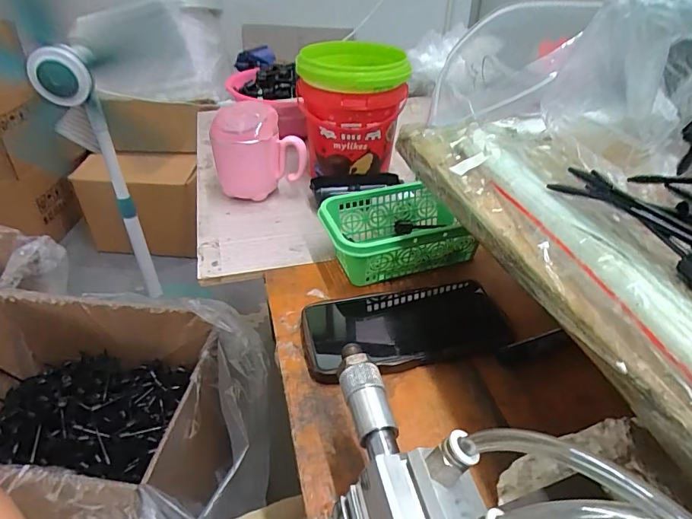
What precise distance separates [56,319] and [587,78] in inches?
36.09

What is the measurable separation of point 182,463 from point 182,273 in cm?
112.7

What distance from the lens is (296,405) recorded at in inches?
12.48

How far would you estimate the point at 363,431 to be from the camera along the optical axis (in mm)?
227

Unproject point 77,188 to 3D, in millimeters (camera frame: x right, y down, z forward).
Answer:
(-957, -254, 1578)

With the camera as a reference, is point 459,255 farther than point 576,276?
Yes

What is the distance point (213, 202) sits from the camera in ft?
1.81

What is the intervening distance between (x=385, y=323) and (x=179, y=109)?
2.391ft

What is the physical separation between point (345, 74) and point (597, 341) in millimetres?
380

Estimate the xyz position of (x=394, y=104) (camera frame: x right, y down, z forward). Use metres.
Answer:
(0.056, -0.179, 0.512)

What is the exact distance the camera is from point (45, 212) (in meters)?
1.64

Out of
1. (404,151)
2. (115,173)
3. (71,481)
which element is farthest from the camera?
(115,173)

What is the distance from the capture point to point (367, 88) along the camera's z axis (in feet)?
1.58

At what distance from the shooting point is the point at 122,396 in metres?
0.78

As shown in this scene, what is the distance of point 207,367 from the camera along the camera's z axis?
2.218 ft

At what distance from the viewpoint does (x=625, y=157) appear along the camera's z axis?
301mm

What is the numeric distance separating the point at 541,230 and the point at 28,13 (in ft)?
3.29

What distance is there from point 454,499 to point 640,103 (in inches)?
9.87

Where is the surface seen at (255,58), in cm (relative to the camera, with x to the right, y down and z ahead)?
(-16.5, -36.6, 80.8)

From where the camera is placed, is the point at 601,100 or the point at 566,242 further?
the point at 601,100

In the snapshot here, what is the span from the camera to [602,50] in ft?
0.81

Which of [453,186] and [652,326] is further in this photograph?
[453,186]

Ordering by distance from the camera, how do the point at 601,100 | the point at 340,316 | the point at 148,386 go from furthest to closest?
the point at 148,386
the point at 340,316
the point at 601,100
